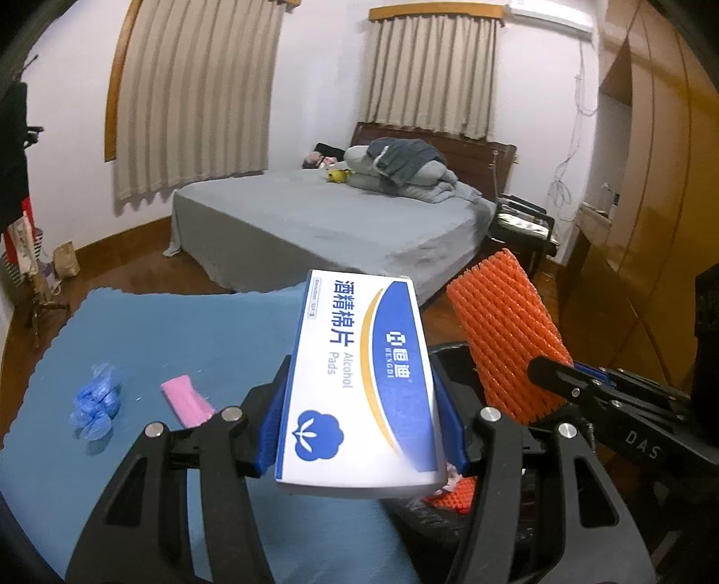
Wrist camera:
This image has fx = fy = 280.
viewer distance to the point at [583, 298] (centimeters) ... 115.5
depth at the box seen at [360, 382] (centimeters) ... 9.2
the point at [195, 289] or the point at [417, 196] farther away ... point at [417, 196]
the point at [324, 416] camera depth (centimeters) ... 8.1
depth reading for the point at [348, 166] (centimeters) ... 210.6
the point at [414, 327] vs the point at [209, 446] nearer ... point at [209, 446]
